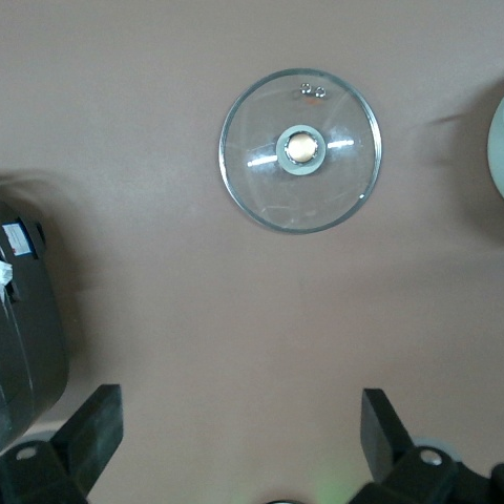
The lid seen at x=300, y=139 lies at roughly 58.1 centimeters from the camera.
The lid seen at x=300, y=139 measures 24.1 centimeters across.
